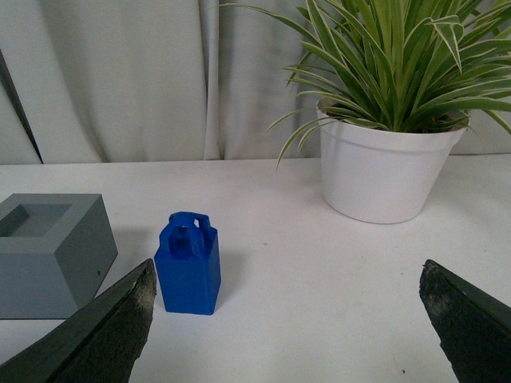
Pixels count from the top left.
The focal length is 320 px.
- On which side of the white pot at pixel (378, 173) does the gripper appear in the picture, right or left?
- Left.
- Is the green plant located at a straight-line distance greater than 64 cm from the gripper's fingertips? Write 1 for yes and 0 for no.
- 0
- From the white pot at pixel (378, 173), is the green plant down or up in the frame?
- Up.
